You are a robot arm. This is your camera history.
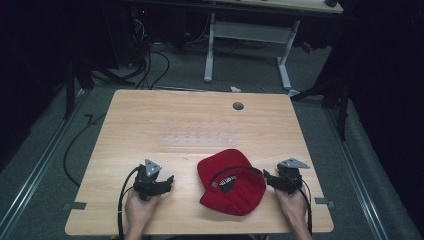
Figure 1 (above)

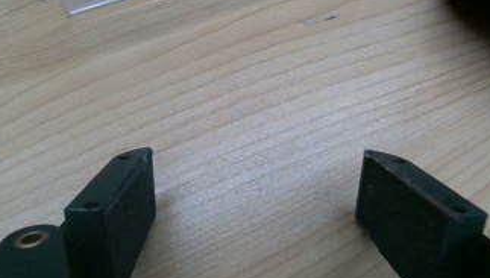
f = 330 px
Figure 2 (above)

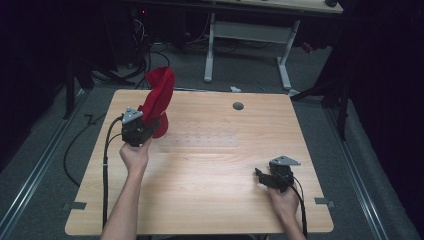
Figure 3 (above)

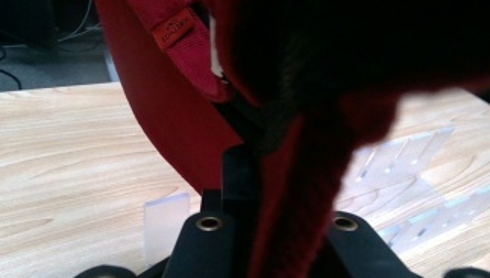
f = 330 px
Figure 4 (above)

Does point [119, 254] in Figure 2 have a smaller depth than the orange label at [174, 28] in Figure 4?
Yes.
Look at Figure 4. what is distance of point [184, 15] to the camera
~12.2 centimeters.
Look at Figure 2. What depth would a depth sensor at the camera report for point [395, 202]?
~9.4 centimeters.
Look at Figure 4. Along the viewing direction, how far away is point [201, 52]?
~11.9 centimeters.
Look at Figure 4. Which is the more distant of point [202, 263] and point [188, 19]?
Point [188, 19].
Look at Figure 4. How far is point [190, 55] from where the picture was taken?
~11.9 centimeters.
